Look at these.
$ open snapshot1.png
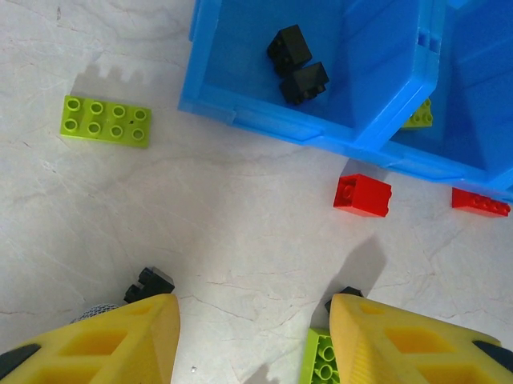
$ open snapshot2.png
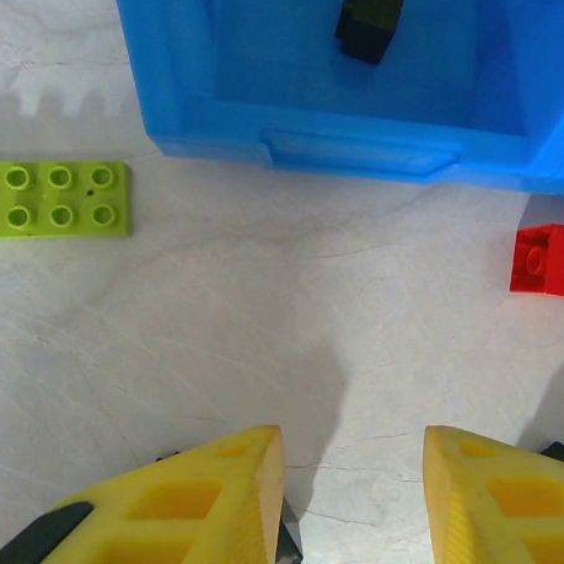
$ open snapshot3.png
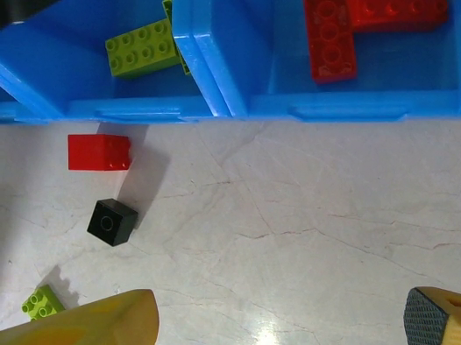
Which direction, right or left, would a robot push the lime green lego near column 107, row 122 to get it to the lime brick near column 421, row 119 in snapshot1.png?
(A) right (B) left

A

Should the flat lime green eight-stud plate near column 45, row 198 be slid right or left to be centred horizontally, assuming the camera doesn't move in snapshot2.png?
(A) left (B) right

B

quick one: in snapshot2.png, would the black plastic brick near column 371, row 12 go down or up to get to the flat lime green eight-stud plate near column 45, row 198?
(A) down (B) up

A

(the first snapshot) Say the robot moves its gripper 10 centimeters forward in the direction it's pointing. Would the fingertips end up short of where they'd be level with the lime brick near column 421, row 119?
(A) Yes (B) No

A

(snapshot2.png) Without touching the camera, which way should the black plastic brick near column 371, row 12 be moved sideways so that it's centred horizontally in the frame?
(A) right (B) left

B

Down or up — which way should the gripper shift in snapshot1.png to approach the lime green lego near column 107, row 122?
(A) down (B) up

B

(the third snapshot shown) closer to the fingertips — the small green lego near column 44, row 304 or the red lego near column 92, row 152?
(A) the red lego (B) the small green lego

A

